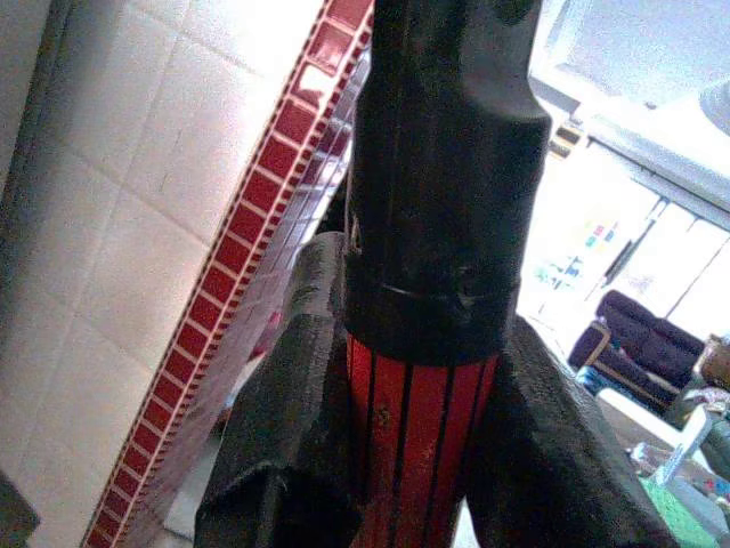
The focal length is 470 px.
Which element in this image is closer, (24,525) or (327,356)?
(327,356)

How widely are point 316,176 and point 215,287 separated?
211 mm

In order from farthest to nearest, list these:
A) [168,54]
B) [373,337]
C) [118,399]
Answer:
[118,399]
[168,54]
[373,337]

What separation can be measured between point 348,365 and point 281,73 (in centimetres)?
57.5

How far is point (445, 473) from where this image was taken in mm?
64

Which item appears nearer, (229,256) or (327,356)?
(327,356)

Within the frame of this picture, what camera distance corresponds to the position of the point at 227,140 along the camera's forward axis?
0.611 meters

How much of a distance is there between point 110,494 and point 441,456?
36.17 inches

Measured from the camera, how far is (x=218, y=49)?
0.589 metres

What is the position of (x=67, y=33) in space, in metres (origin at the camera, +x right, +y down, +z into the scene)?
(-0.429, -0.340, 0.658)

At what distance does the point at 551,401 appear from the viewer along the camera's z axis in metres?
0.062

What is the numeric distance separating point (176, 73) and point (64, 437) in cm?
64.9

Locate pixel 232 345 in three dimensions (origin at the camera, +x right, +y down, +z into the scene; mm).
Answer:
(-218, 114, 736)

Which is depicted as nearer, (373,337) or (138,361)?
(373,337)

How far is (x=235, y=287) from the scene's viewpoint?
645mm

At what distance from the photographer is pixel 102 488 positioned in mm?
794

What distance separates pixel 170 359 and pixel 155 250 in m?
0.163

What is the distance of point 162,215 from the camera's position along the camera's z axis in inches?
26.30

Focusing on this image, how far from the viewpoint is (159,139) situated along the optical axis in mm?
645

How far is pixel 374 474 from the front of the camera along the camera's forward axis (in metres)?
0.067

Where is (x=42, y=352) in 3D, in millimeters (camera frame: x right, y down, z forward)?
(-563, 136, 796)

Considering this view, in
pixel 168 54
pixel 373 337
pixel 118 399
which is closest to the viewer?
pixel 373 337

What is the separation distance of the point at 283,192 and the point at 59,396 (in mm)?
567
